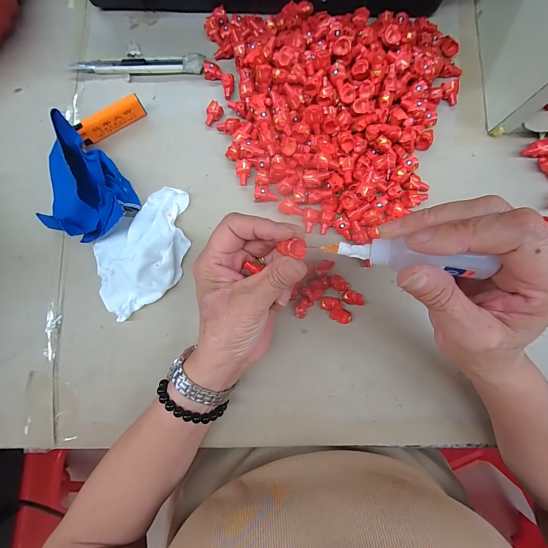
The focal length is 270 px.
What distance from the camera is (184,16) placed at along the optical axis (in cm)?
33.7

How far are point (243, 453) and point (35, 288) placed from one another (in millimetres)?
290

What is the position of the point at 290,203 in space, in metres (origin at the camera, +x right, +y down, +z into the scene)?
(0.016, -0.073, 0.284)

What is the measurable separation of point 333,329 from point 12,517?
67.6cm

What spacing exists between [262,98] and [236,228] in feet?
0.61

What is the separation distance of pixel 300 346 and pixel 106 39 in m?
0.43

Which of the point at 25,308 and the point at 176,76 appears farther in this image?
the point at 176,76

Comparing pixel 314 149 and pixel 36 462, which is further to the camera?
pixel 36 462

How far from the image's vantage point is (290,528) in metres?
0.20

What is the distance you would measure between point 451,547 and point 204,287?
242 millimetres

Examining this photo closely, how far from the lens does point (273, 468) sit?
249 mm

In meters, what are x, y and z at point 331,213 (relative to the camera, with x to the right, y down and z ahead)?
(0.059, -0.062, 0.281)

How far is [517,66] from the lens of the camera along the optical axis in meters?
0.28

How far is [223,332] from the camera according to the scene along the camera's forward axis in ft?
0.63

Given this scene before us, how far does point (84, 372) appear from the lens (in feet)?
0.90

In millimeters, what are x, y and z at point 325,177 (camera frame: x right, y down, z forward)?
(51, -96, 274)

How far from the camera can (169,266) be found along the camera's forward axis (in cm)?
27.1

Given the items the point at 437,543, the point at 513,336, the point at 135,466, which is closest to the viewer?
the point at 513,336

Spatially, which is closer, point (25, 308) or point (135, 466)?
point (135, 466)

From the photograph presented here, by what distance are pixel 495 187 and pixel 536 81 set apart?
0.303 feet

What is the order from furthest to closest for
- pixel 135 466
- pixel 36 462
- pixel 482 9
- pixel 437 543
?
pixel 36 462 → pixel 482 9 → pixel 135 466 → pixel 437 543

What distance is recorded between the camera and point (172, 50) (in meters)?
0.33

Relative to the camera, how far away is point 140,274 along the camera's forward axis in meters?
0.26
